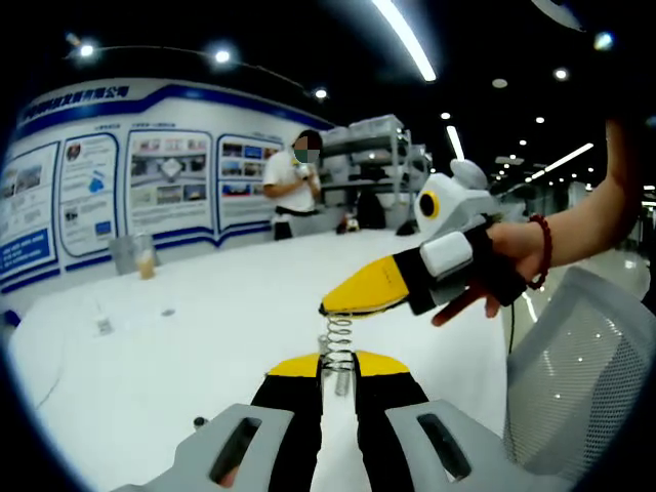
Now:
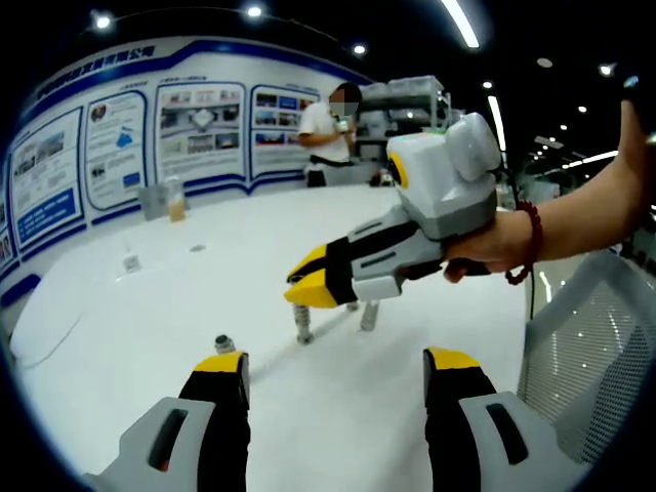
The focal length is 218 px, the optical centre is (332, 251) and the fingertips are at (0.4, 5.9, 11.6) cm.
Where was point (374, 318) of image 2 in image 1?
[347, 384]
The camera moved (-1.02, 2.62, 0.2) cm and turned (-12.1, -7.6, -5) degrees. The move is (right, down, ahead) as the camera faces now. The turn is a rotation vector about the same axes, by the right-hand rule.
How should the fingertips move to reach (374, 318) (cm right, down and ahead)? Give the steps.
Match in image 1: (347, 384)
Lens distortion: too large to triangulate
Estimated depth: about 24.3 cm
Right of the camera: about 4.9 cm
Down from the camera: about 7.9 cm
Offset = (right, down, depth) - fingertips = (4.9, 7.9, 24.3) - (0.4, 5.9, 11.6) = (4.5, 2.0, 12.7) cm
Between the fingers? no
